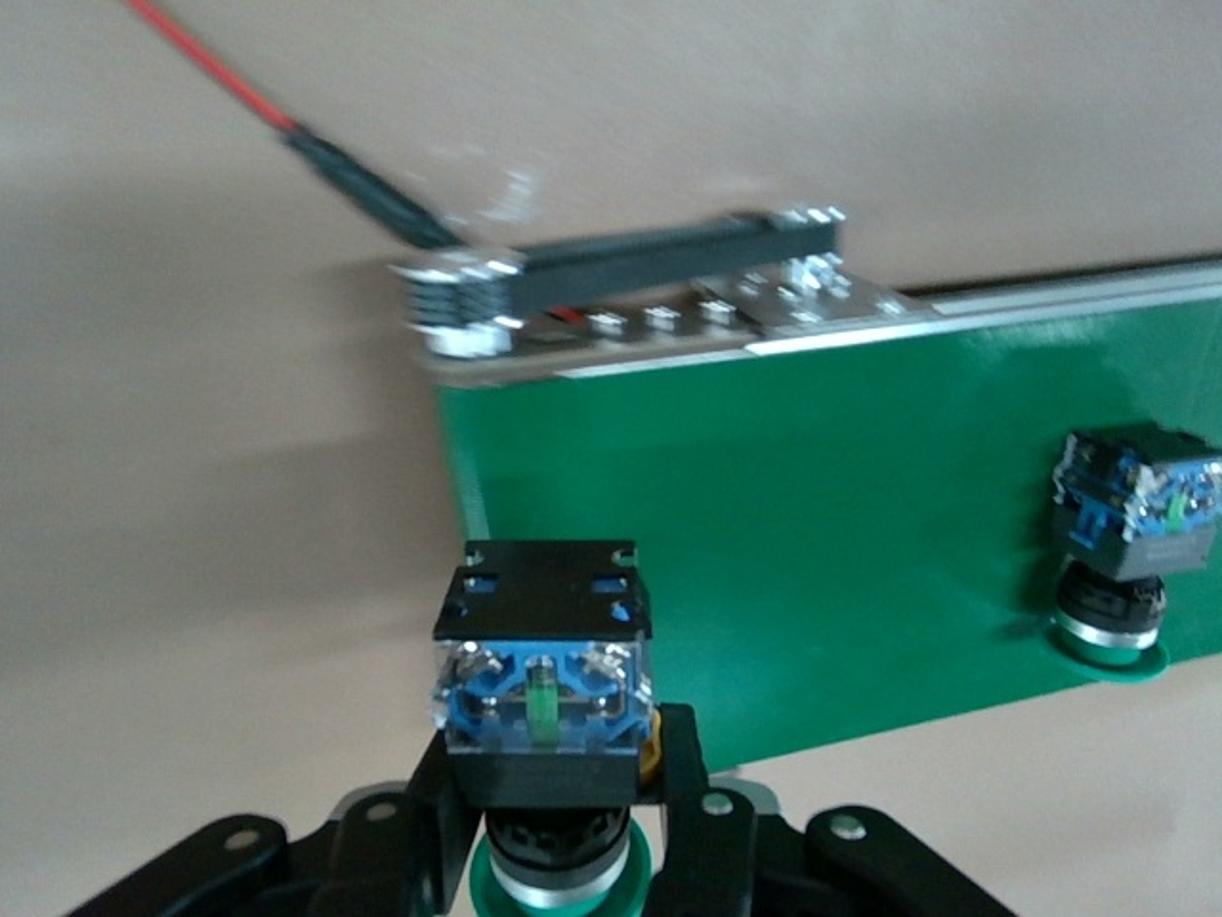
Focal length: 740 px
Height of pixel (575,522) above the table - 2.7 inches
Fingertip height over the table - 4.7 inches
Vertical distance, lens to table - 9.3 inches
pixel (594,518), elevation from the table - 2.7 inches
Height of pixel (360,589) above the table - 0.0 inches
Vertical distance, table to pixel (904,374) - 2.7 inches
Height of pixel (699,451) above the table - 2.7 inches
